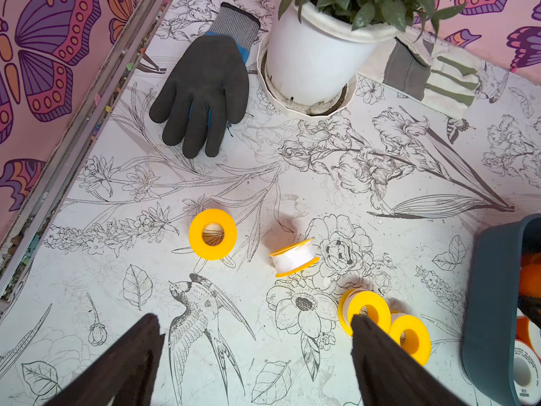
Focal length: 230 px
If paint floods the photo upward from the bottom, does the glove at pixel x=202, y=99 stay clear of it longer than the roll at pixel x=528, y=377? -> Yes
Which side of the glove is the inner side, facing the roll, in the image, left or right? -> Right
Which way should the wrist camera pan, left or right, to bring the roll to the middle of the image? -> Right
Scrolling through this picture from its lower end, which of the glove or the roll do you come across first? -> The roll
